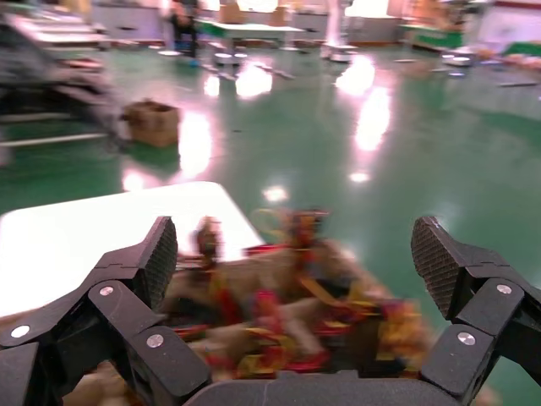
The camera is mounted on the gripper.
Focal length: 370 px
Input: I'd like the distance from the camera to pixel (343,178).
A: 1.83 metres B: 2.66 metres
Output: B
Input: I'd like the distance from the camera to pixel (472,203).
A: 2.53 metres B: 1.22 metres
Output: A
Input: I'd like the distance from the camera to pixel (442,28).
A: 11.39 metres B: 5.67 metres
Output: B
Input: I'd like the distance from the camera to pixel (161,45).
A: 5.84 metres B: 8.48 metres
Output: A
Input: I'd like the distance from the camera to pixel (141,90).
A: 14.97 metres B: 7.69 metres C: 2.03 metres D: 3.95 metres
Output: D
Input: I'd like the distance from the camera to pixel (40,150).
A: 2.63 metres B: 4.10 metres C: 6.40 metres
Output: A
